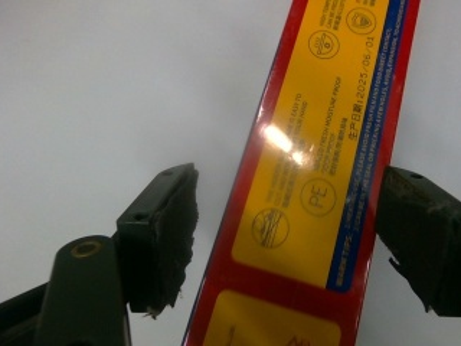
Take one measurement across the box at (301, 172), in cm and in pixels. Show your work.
Actual span: about 4.6 cm
Endpoints: (242, 161), (379, 188)
Span in pixels = sqrt((379 - 242)^2 + (188 - 161)^2) = 140 px
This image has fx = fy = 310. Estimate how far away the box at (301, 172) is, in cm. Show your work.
Depth = focal length * actual span / span in pixels = 310 * 4.6 / 140 = 10.2 cm
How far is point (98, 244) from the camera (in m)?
0.067
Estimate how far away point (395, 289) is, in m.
0.152
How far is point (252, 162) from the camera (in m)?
0.110
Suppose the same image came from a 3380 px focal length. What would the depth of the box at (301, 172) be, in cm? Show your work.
Depth = focal length * actual span / span in pixels = 3380 * 4.6 / 140 = 111.1 cm
